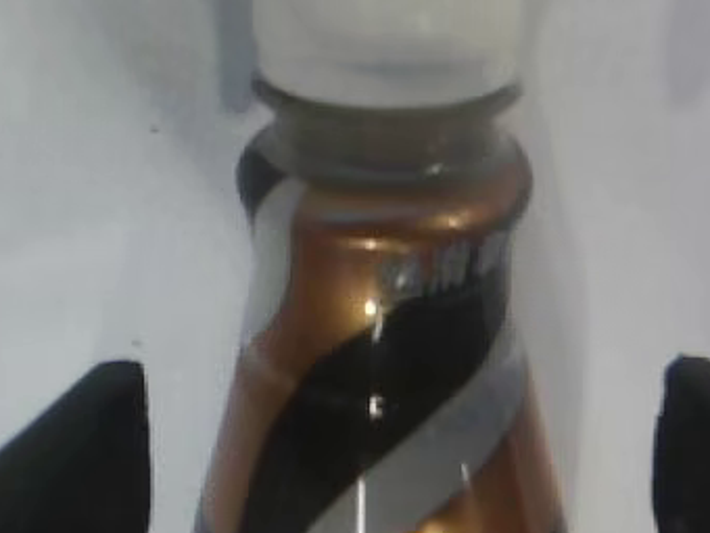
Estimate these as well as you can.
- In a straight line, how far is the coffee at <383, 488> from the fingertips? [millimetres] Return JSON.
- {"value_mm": 6}
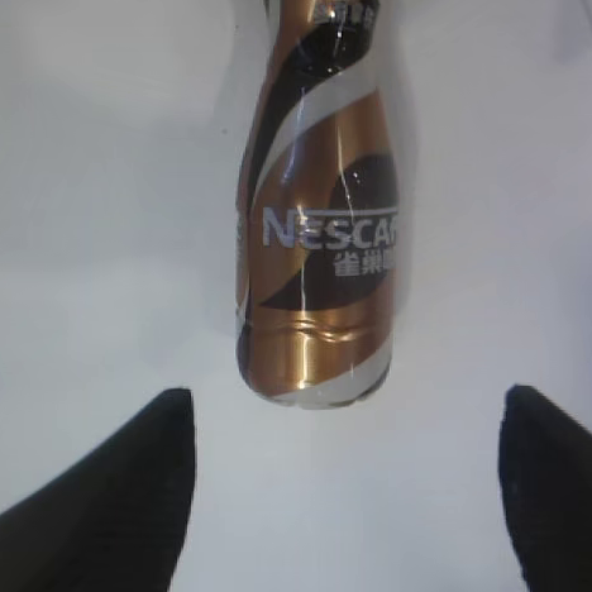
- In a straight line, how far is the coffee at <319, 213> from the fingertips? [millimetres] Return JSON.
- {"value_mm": 88}
